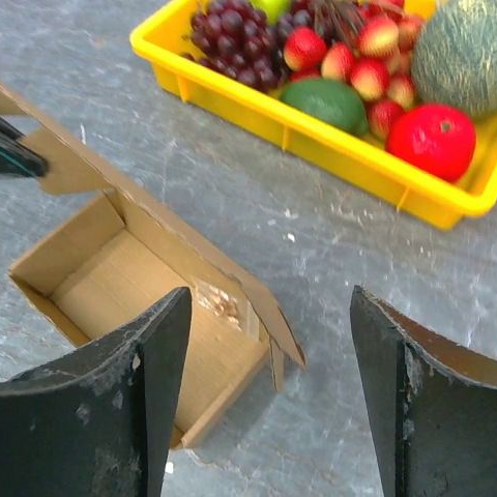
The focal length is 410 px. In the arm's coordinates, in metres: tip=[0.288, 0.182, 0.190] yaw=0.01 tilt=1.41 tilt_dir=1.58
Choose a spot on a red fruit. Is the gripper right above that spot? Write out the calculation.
Red fruit: pixel (435, 140)
Going straight down, the gripper lands at: (267, 391)
Offset right in the image ≈ 0.138 m
Offset up in the image ≈ 0.184 m
Image right, in the arm's axes = (cos(yaw), sin(yaw)) = (cos(0.01), sin(0.01)) = (1.000, 0.010)
Image up, in the arm's axes = (-sin(yaw), cos(yaw)) = (-0.010, 1.000)
Move = offset right × image right + offset up × image up = 0.138 × (1.000, 0.010) + 0.184 × (-0.010, 1.000) = (0.136, 0.185) m
New position = tip + move = (0.288, 0.182) + (0.136, 0.185) = (0.424, 0.367) m
Distance to move = √(0.136² + 0.185²) = 0.230 m
Lined up (within 0.02 m)? 0.230 ≥ 0.02, so no
